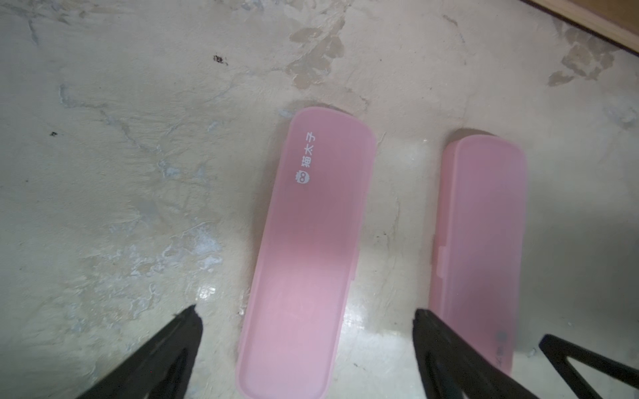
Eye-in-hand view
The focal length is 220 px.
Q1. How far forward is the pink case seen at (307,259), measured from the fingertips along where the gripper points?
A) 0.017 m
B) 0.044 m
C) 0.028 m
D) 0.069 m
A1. D) 0.069 m

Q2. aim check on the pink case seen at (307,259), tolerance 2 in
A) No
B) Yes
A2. B) Yes

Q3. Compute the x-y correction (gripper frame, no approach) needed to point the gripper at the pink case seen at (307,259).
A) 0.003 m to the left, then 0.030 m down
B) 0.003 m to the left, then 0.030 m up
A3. A) 0.003 m to the left, then 0.030 m down

